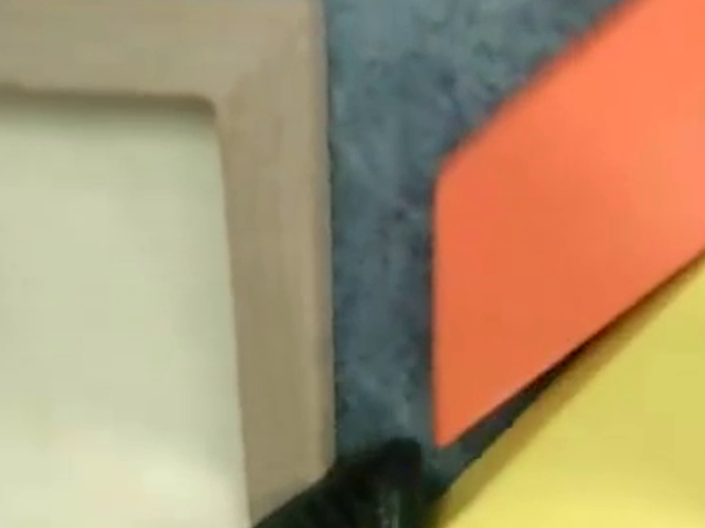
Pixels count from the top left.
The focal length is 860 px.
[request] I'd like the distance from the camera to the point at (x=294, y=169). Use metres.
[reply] Around 0.094 metres.
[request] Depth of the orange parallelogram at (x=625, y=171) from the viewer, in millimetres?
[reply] Around 87 millimetres.
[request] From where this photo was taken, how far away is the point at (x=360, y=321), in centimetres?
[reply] Around 10.9 centimetres.
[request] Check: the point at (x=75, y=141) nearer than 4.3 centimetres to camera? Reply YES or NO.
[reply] NO.
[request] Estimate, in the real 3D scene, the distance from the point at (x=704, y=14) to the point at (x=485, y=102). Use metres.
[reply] Around 0.025 metres.
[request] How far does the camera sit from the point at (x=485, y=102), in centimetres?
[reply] Around 9.6 centimetres.
